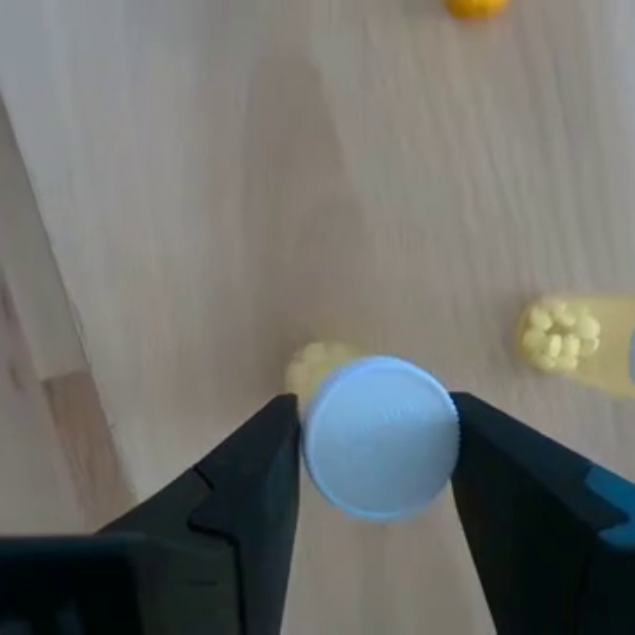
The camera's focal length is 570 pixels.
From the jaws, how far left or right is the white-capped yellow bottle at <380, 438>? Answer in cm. Left: 0.2 centimetres
